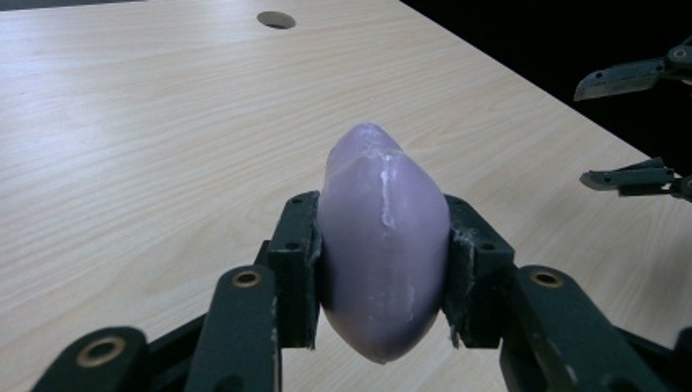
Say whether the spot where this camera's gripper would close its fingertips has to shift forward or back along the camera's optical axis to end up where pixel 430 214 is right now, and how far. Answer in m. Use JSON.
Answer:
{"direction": "back", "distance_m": 0.034}

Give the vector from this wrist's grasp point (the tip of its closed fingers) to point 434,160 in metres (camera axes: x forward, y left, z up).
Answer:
(0.224, -0.075, 0.041)

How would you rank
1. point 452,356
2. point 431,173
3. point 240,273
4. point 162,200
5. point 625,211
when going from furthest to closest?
1. point 625,211
2. point 431,173
3. point 162,200
4. point 452,356
5. point 240,273

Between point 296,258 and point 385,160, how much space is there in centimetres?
2.9

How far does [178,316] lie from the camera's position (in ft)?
0.646

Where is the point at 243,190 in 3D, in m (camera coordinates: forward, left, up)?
(0.265, 0.076, 0.004)

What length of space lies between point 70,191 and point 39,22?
241 millimetres

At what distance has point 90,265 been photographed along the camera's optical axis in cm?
20.4

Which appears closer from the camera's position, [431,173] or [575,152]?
[431,173]

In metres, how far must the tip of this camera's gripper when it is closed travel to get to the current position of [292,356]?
0.122

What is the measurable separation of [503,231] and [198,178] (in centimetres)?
24.7

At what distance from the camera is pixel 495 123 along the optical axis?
1.341ft

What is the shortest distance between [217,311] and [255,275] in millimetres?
12

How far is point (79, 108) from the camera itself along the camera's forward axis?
284 mm

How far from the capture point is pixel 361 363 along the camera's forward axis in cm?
20.1

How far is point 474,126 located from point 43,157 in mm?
388

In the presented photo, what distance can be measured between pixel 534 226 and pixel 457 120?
14.7 cm

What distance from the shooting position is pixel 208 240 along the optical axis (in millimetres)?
231

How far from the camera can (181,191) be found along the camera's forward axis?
25.2 centimetres

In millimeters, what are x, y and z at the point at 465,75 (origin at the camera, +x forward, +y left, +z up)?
(476, -161, 162)

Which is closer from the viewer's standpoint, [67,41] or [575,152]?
[67,41]

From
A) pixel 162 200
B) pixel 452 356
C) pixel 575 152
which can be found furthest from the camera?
pixel 575 152

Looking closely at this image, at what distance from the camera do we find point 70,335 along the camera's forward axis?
0.588ft

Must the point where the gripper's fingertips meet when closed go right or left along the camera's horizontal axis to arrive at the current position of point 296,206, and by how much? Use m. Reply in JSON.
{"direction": "left", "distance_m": 0.023}

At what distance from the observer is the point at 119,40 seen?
1.177 feet

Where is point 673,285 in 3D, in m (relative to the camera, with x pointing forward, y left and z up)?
(0.300, -0.279, -0.076)
